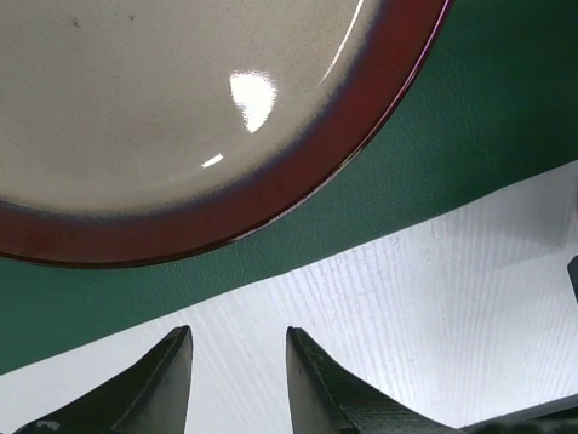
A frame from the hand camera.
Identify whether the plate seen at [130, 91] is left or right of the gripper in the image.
left
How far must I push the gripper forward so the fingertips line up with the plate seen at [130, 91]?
5.3 centimetres
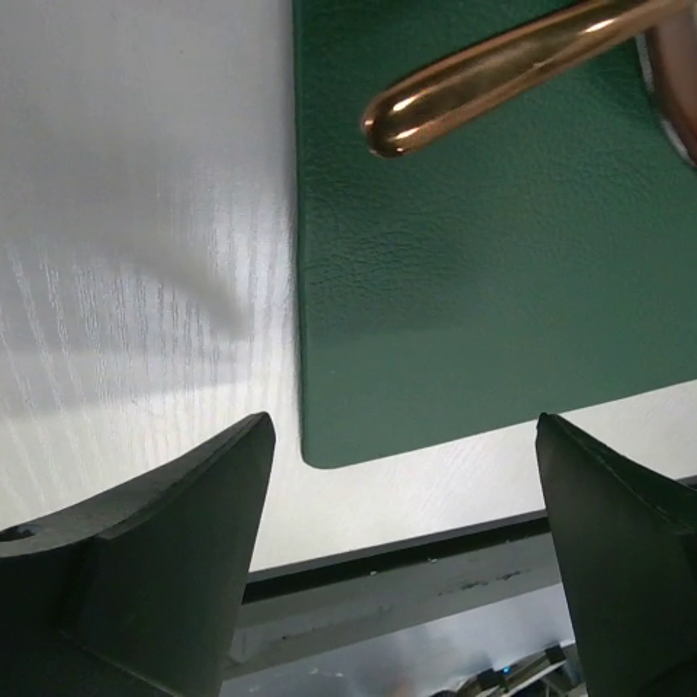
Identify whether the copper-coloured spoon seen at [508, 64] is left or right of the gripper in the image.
right
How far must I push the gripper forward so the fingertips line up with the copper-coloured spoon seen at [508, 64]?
1.1 centimetres
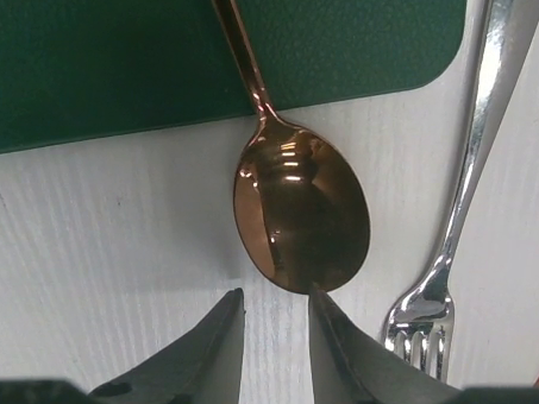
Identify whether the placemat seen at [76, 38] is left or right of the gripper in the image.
left
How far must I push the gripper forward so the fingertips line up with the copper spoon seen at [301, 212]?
1.3 centimetres
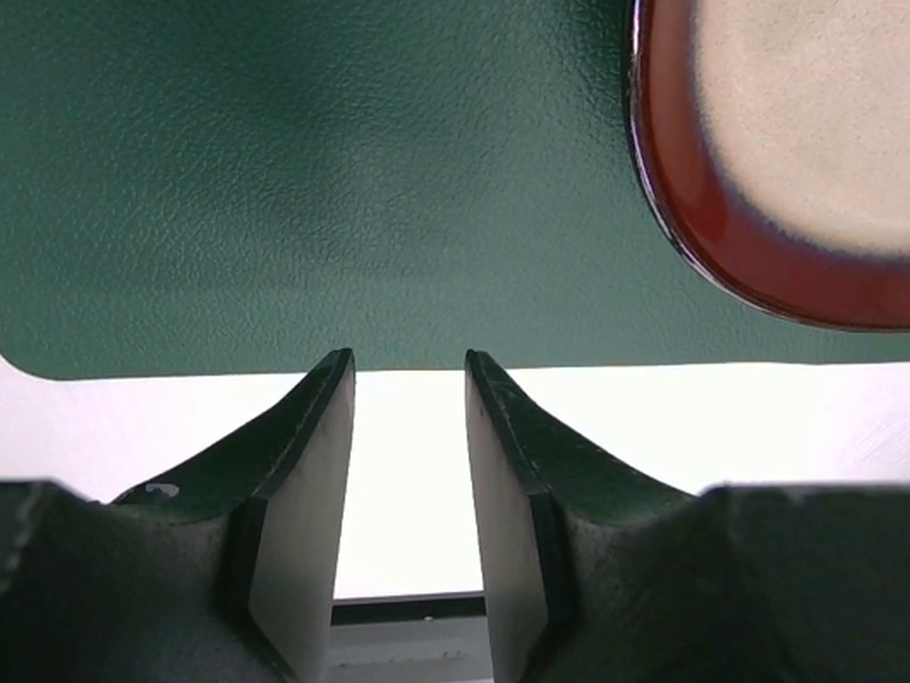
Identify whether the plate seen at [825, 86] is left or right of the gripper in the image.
right
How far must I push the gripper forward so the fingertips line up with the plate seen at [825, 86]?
2.8 centimetres
